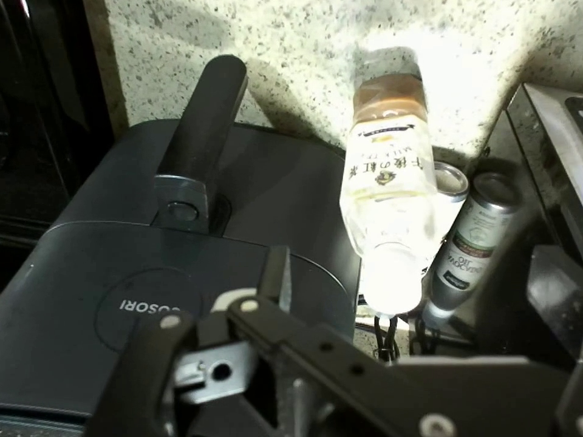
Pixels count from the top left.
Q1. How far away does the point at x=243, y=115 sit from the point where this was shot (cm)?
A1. The depth is 42 cm.

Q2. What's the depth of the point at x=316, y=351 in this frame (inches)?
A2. It's about 4 in away.

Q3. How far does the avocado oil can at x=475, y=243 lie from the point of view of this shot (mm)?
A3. It's 419 mm away.

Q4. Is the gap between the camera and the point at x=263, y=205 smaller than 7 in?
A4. Nope.

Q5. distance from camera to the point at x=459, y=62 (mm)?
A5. 354 mm from the camera.

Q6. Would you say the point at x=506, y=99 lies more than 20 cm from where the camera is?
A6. Yep.

